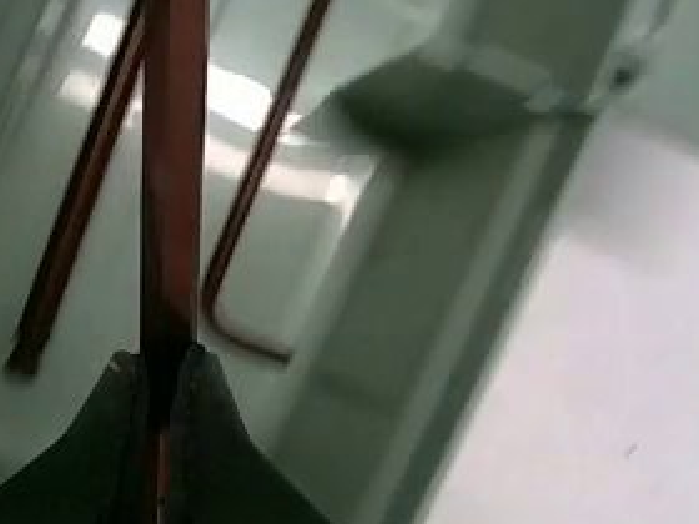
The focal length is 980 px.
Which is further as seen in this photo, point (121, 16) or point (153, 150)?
point (121, 16)

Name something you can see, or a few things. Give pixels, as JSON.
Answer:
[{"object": "dark hex key", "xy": [178, 28]}]

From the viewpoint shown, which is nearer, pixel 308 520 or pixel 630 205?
pixel 308 520

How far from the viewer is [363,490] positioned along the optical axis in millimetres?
237

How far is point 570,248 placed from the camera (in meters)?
0.337

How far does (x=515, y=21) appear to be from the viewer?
0.908 ft

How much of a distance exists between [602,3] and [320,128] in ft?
0.349

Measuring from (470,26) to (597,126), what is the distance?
0.103 metres

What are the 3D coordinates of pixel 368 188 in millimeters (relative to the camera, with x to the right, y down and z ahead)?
(5, -23, 316)

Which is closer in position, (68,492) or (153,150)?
(68,492)

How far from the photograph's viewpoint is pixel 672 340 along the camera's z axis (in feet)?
1.137

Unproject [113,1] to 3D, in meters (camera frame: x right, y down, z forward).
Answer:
(-0.072, -0.080, 0.294)

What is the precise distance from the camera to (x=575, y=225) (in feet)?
1.106

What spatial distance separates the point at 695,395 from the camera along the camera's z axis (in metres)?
0.349

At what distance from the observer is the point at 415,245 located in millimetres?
277

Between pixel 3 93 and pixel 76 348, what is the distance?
0.081 metres

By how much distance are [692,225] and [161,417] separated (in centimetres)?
26.5

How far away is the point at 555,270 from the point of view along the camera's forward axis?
0.336 meters
